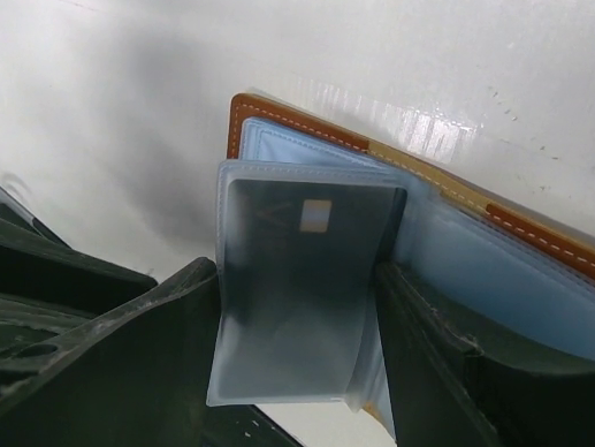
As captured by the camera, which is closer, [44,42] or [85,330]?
[85,330]

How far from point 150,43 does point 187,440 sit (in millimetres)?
165

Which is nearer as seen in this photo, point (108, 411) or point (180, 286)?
point (108, 411)

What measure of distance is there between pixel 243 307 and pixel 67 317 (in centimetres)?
5.8

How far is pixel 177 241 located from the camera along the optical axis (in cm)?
23.4

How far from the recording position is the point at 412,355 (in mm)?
103

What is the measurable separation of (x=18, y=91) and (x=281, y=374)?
27.6 cm

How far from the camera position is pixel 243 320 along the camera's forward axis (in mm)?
146

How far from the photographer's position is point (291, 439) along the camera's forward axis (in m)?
0.226

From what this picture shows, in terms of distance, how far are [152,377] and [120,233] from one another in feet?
0.675

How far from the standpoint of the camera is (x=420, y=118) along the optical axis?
0.429 feet

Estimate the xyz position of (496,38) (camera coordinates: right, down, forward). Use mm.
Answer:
(50, -47, 111)

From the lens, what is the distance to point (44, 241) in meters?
0.172

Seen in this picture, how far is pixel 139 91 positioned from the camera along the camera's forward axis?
0.216 meters

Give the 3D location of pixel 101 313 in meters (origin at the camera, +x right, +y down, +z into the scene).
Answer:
(-0.076, 0.035, 0.176)

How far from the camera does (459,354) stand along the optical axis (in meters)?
0.074

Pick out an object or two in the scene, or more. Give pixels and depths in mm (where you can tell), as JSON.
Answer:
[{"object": "clear sleeve leaf", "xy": [288, 368]}, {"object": "dark chip card", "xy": [305, 252], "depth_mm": 139}]

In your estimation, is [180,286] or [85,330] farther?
[180,286]
